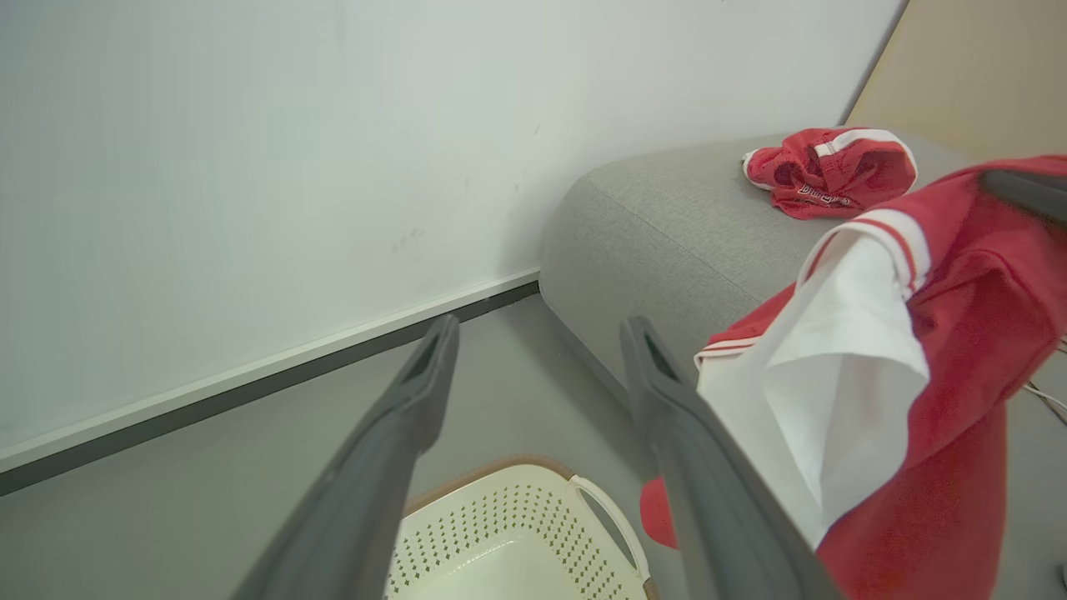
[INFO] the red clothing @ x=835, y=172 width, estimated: 10.4 cm
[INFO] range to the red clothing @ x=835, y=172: 45.8 cm
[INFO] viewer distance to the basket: 50.6 cm
